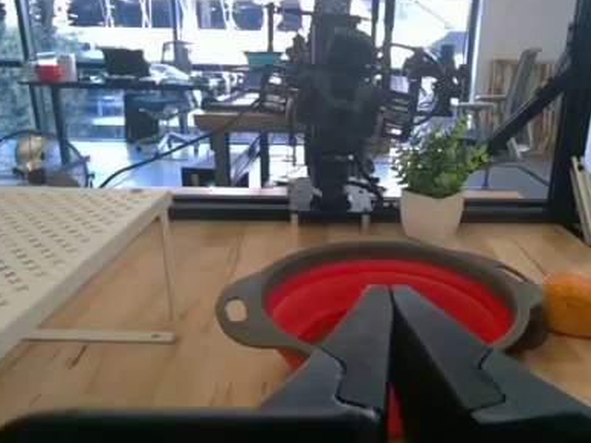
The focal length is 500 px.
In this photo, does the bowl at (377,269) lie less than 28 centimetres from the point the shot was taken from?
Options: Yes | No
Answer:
No
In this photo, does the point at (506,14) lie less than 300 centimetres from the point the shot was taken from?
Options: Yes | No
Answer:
No
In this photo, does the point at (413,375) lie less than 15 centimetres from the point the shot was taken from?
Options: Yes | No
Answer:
Yes
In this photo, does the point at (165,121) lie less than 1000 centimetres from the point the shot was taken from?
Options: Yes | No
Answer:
Yes
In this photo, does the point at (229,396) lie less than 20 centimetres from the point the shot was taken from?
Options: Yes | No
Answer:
No
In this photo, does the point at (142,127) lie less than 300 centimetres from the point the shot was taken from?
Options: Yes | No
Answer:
No
